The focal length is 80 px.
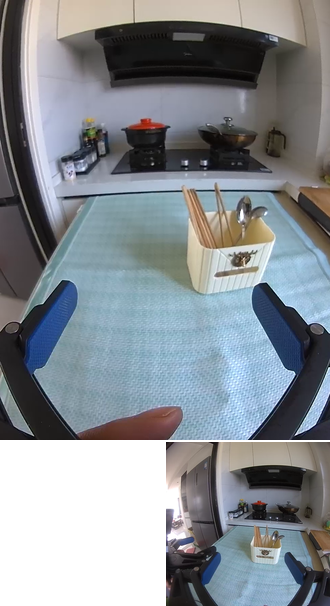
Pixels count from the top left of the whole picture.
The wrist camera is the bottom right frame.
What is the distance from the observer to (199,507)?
1.09 meters

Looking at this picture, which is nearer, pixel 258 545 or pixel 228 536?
pixel 258 545

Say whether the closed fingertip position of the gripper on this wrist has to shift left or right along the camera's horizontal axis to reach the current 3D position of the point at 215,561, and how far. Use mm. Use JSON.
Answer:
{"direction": "left", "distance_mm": 57}

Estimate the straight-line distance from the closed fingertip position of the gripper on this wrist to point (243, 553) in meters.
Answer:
0.41

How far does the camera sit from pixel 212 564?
8.8 cm

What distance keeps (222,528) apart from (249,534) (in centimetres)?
44.0

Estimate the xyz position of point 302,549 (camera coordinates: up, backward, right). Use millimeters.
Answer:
(-187, -460, 412)

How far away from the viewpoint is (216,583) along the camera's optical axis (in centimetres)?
28.3

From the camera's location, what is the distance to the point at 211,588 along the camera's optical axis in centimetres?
24.8

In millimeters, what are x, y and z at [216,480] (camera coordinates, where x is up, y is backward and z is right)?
(539, -794, -387)

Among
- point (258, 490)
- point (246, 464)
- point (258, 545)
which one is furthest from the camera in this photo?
point (258, 490)

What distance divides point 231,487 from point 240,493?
0.32 metres

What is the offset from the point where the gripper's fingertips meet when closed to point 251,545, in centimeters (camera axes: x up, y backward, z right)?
(-6.6, -26.5, 1.0)

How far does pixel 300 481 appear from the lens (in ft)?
2.71

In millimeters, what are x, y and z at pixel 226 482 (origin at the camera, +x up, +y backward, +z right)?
(589, -959, -307)

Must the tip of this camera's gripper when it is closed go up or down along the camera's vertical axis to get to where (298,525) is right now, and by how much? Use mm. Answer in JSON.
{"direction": "up", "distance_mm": 35}

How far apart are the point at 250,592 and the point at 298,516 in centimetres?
116.4

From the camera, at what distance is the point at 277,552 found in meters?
0.35

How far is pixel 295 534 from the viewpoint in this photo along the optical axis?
661mm

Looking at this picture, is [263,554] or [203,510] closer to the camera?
[263,554]

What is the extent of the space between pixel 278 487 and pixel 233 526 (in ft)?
3.00

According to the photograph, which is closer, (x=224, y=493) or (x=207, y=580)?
(x=207, y=580)

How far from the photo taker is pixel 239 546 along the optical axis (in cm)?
58.7

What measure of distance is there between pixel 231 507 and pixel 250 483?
50.3 cm

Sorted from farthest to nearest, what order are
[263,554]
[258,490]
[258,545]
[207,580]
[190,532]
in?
1. [190,532]
2. [258,490]
3. [258,545]
4. [263,554]
5. [207,580]

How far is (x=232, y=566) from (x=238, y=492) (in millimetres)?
1223

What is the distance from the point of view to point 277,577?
0.30 metres
